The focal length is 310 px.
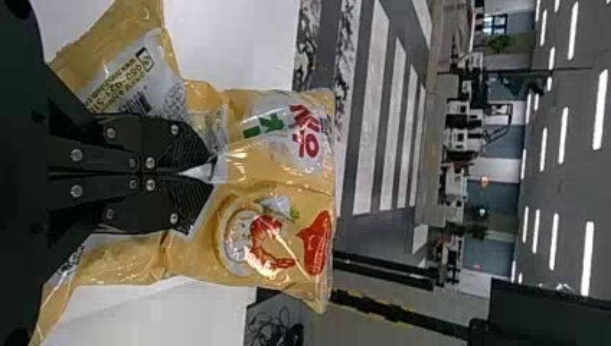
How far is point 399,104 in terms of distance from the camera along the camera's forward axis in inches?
172.34

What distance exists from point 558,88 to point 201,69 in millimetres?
9924

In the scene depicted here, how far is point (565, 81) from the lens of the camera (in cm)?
714.6

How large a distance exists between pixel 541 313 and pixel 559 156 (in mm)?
7665

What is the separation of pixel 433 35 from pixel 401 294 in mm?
5565

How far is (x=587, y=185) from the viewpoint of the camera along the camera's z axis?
5.244 metres

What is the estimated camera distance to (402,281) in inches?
78.58

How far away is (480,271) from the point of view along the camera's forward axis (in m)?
12.689

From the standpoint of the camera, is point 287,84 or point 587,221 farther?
point 587,221

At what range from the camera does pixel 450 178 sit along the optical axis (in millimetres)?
8513

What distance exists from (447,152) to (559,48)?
3.706 m

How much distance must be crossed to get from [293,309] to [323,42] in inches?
76.48

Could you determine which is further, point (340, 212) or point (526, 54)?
point (526, 54)

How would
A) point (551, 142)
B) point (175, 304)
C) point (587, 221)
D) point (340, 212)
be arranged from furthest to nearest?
point (551, 142)
point (587, 221)
point (340, 212)
point (175, 304)

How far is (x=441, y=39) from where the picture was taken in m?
6.355

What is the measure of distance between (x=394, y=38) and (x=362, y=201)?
2.089 metres

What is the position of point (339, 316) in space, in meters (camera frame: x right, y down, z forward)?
(0.199, 0.999, 2.150)

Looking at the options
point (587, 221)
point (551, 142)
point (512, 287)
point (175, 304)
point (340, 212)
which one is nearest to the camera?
point (175, 304)

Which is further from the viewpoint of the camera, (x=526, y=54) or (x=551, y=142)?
(x=526, y=54)

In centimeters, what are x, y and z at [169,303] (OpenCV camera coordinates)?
(-20.1, 18.8, 44.4)

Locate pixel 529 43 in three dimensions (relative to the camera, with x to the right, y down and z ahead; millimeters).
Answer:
(8348, -4870, 11818)

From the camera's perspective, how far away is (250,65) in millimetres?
514

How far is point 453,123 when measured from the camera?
28.568 ft
